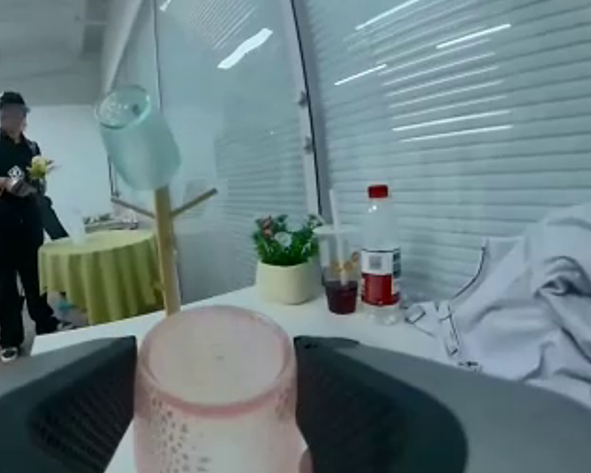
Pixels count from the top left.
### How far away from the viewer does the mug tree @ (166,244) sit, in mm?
333 mm

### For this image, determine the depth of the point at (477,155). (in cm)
42.3 cm

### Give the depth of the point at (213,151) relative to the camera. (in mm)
1004 mm

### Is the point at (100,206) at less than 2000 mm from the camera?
No

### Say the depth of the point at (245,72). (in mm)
765 mm

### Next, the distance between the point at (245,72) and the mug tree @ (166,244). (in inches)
26.2 in

